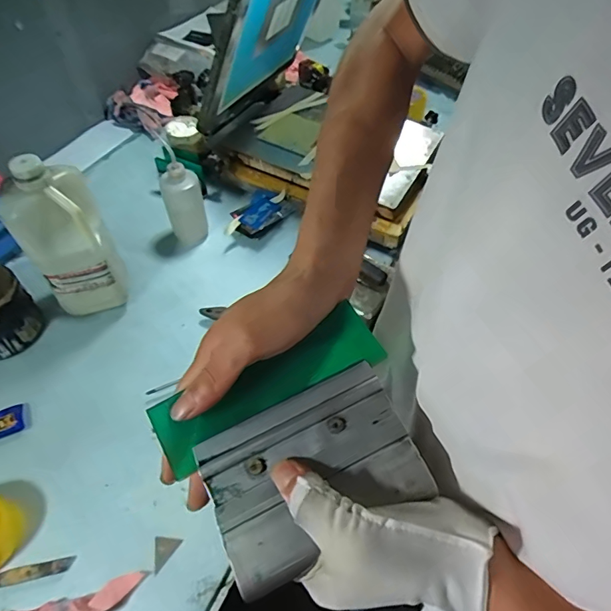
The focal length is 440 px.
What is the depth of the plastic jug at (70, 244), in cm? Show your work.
Opposite edges: (20, 155), (98, 312)
Real size ~ 29.3 cm
Size in pixels = sqrt((98 - 20)**2 + (312 - 155)**2) = 175 px
Depth = focal length * real size / size in pixels = 440 * 29.3 / 175 = 73.7 cm
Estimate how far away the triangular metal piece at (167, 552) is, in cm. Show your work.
Opposite edges: (156, 536), (156, 574)
Real size ~ 5.2 cm
Size in pixels = 574 - 536 = 38 px
Depth = focal length * real size / size in pixels = 440 * 5.2 / 38 = 60.2 cm
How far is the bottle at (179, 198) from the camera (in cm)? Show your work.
Opposite edges: (165, 140), (184, 247)
Real size ~ 22.3 cm
Size in pixels = sqrt((184 - 165)**2 + (247 - 140)**2) = 109 px
Depth = focal length * real size / size in pixels = 440 * 22.3 / 109 = 90.0 cm
